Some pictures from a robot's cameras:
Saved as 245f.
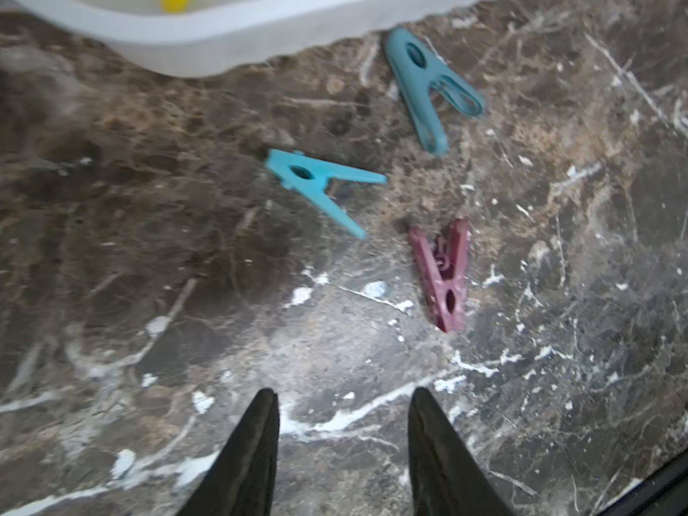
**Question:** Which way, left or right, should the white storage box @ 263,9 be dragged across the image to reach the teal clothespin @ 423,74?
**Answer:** Right.

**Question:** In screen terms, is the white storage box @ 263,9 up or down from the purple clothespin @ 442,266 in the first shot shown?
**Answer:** Up.

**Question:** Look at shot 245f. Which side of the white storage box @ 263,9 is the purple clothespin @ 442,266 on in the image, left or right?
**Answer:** Right.

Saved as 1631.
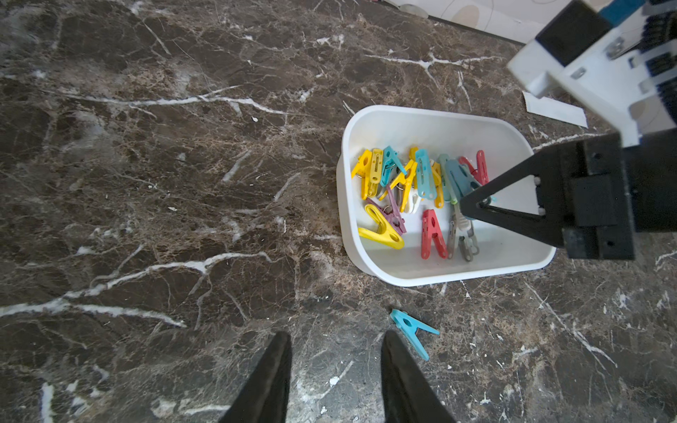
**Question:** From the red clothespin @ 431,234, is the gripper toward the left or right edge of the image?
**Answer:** Left.

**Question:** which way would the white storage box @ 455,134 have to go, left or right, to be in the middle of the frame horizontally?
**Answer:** Left.

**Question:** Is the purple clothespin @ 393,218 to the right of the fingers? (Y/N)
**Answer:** Y.

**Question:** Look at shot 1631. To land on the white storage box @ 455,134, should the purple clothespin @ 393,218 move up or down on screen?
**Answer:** Up.

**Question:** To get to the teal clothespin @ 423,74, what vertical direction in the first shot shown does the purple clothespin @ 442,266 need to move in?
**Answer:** Up.

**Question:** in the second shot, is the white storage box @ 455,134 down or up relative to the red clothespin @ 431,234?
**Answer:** Up.

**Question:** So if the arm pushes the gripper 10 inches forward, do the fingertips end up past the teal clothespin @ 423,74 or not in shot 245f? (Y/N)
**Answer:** Y.

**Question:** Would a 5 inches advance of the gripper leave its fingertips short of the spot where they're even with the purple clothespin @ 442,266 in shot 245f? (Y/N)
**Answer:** N.

